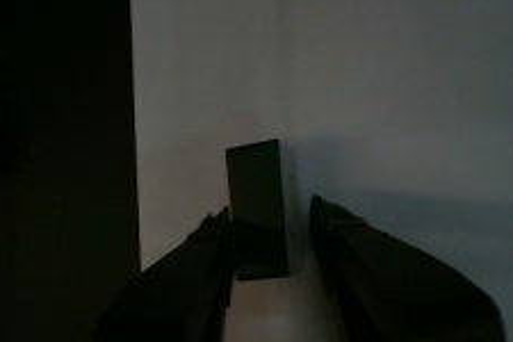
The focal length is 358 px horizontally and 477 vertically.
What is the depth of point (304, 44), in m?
0.155
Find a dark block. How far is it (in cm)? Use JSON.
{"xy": [258, 213], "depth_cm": 12.2}
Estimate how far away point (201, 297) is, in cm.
8.6
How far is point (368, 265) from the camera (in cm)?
9.1
